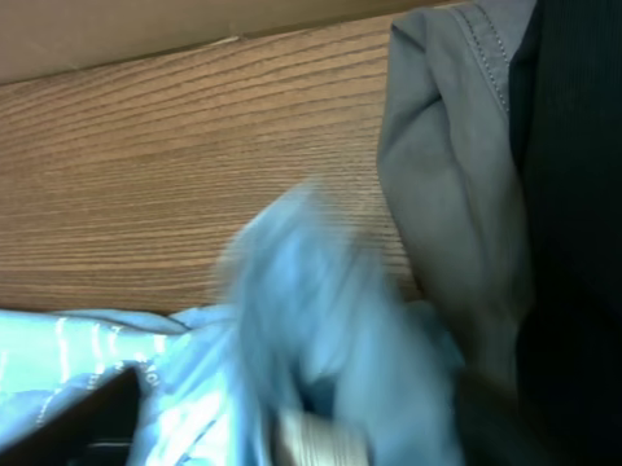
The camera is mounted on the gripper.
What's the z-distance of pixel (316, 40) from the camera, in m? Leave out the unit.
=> 0.274
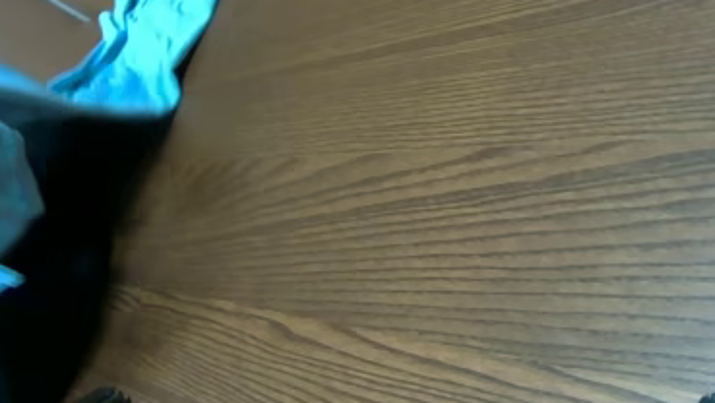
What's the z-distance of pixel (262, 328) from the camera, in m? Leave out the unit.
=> 0.445
